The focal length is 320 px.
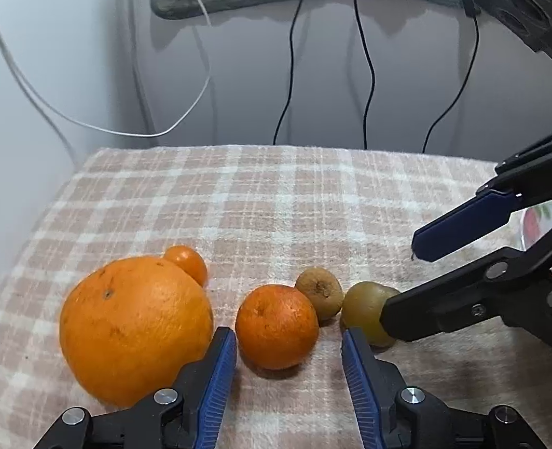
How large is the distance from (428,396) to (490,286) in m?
0.04

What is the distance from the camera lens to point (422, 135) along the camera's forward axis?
18.33 inches

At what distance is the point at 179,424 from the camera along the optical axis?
67mm

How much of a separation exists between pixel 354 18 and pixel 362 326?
15.38 inches

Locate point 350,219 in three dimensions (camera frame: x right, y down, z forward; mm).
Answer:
(52, -4, 219)

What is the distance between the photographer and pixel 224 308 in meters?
0.17

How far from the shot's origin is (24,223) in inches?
8.41

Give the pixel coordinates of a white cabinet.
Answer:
[400, 64]

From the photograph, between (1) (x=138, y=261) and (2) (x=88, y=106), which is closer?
(1) (x=138, y=261)

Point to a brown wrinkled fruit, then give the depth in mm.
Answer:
(319, 293), 156 mm

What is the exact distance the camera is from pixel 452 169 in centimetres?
27.5

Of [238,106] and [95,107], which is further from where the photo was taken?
[238,106]

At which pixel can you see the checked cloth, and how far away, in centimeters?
(296,199), 23.6 centimeters

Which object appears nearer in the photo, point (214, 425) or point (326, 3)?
point (214, 425)

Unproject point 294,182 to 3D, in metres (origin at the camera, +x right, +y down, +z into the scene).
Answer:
(0.015, -0.033, 0.251)

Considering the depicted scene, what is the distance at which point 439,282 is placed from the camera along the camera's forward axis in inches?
3.71

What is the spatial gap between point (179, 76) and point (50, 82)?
8.42 inches

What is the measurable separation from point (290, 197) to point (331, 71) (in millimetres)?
268

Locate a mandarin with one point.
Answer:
[278,327]

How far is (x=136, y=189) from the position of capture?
25.2cm

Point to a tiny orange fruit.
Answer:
(188, 262)

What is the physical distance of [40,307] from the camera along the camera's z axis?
16.5 centimetres

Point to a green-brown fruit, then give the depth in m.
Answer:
[363,311], 0.144 m
